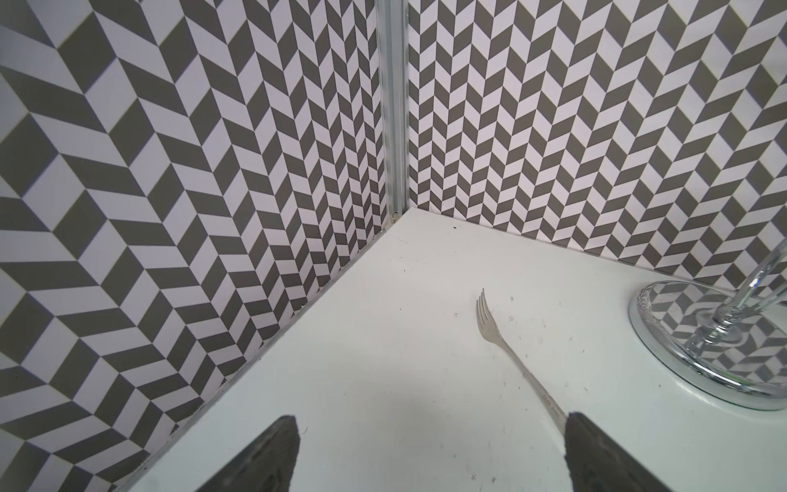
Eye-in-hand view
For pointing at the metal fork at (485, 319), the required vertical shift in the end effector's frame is down.
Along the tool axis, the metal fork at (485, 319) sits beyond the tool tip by 7.2 inches.
